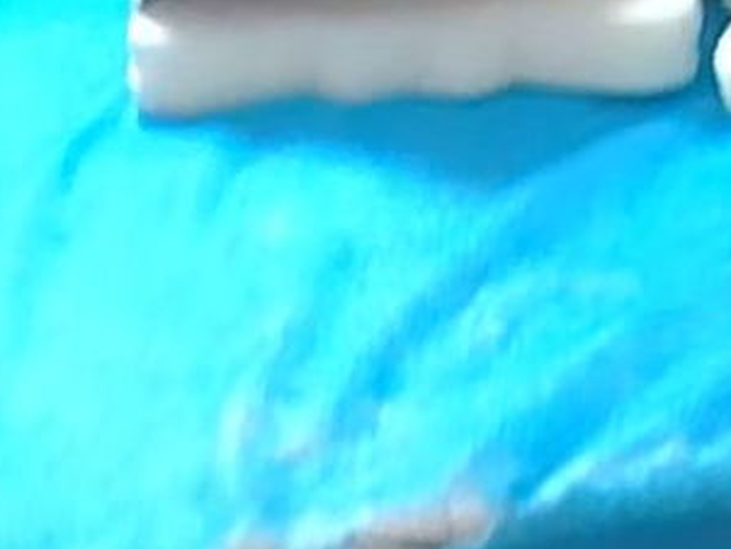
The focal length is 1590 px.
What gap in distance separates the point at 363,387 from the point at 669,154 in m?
0.19

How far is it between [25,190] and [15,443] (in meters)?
0.16

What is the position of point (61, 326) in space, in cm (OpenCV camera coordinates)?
(-11.3, 1.9, 59.5)

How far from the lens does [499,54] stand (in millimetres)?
710

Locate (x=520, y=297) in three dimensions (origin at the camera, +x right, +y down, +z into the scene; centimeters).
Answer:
(5.7, 0.8, 58.5)

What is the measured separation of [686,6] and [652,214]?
4.58 inches

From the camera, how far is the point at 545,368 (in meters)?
0.55

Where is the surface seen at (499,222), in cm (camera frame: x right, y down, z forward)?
(5.3, -2.1, 62.7)

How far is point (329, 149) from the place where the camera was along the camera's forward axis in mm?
690

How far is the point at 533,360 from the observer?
1.814 feet

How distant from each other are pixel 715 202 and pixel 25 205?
0.28 m

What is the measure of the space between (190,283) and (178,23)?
0.17 meters

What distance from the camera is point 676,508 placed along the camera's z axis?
1.652 ft

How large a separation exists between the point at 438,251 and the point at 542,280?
4.6cm

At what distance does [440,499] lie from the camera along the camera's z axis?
498 mm

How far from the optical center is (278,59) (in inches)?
28.73

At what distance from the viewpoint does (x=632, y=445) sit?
50.8 centimetres

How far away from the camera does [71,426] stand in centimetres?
55.1
